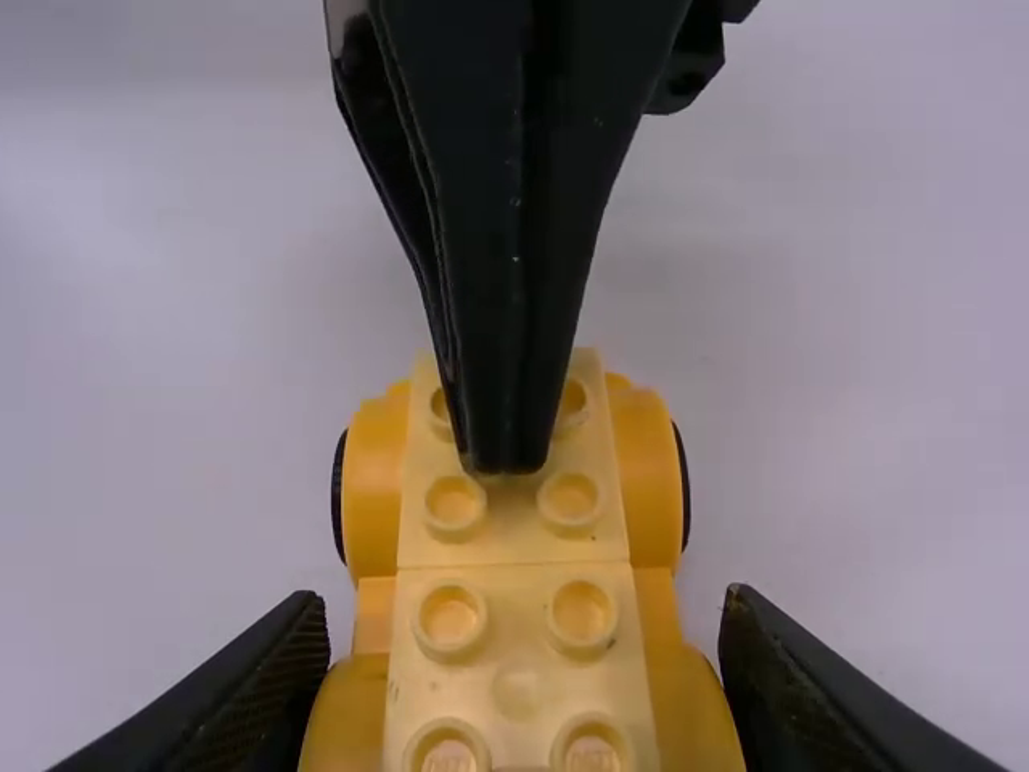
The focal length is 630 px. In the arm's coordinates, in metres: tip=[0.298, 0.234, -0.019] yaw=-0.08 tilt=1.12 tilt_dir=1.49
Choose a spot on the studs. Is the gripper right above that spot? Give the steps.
Studs: pixel (452, 504)
Where the gripper would land: (521, 624)
Gap right in the picture ≈ -0.010 m
Gap up in the picture ≈ 0.011 m
Picture right, in the arm's axes = (cos(yaw), sin(yaw)) = (cos(-0.08), sin(-0.08)) = (0.997, -0.080)
Picture up, in the arm's axes = (-sin(yaw), cos(yaw)) = (0.080, 0.997)
Move = gap right · picture right + gap up · picture up = -0.010 · (0.997, -0.080) + 0.011 · (0.080, 0.997) = (-0.009, 0.012) m
Target = tip + move = (0.298, 0.234) + (-0.009, 0.012) = (0.289, 0.246) m
Distance to move = √((-0.009)² + 0.012²) = 0.015 m
Lined up (within 0.02 m)? 0.015 < 0.02, so yes
